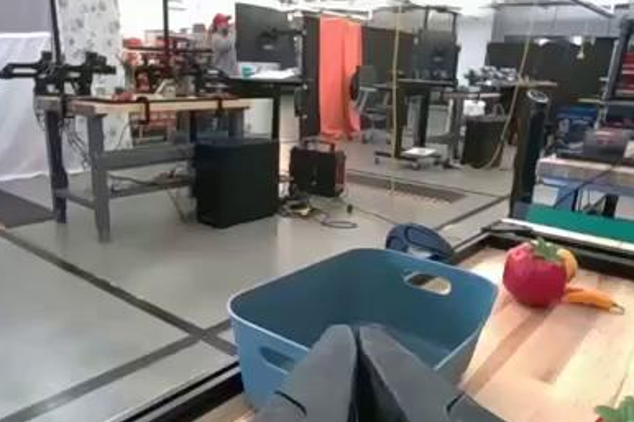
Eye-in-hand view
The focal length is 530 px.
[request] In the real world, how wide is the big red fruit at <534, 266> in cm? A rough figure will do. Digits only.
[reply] 6
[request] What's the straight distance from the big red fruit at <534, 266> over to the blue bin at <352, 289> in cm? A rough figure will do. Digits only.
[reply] 22
